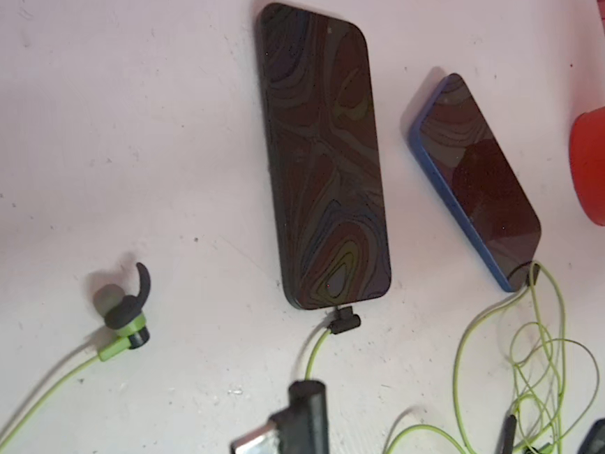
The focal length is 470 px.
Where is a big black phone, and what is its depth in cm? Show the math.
Location: (314, 48)
Edges: (308, 11), (340, 305)
Apparent size = sqrt((340 - 308)^2 + (305 - 11)^2) = 296 px
Physical size: about 14.9 cm
Depth = focal length * physical size / apparent size = 470 * 14.9 / 296 = 23.7 cm
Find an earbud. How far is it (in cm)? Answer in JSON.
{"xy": [123, 318], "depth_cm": 17.5}
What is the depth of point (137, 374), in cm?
18.8
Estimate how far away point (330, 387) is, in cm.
24.5
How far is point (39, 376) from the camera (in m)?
0.168
